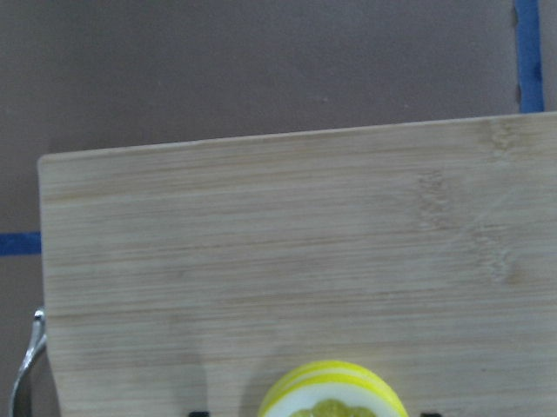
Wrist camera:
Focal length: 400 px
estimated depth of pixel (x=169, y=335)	0.16 m.
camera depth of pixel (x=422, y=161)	0.16 m.
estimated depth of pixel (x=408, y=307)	0.16 m.
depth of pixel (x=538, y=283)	0.16 m.
